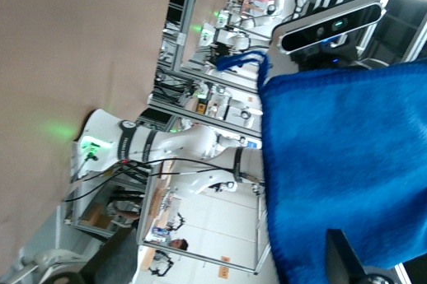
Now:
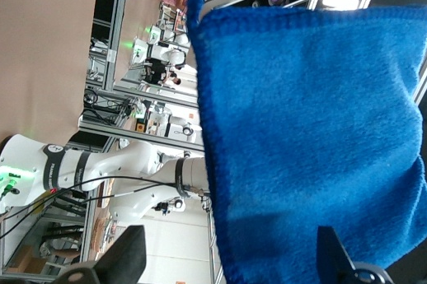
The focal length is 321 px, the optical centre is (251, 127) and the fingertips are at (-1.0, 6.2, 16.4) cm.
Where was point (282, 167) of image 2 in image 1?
[317, 181]
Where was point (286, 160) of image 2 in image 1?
[320, 176]
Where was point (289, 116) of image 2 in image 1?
[324, 144]
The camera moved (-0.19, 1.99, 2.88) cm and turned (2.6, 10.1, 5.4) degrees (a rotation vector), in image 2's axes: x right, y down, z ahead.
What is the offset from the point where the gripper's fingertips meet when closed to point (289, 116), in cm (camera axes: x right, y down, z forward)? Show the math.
Match in image 1: (324, 144)
Lens distortion: small
Without the rotation = (324, 144) rotated by (-2.6, -10.1, -5.4) degrees = (268, 154)
Parallax in y = 154 - 116 = 38 px
Pixels from centre = 154 - 127 = 27 px
Depth = (focal length * move down - pixels from centre * move ahead) / parallax = (321 * 1.99 - 27 * 2.88) / 38 = (638.79 - 77.76) / 38 = 561.03 / 38 = 14.8 cm
Right of the camera = (x - centre x) * depth / focal length = (289 - 251) * 14.8 / 321 = 1.8 cm
Down from the camera = (y - centre y) * depth / focal length = (116 - 127) * 14.8 / 321 = -0.5 cm
Offset = (right, down, depth) - fingertips = (1.8, -0.5, 14.8) - (-1.0, 6.2, 16.4) = (2.8, -6.7, -1.6) cm
Would the fingertips close on that exact spot? no
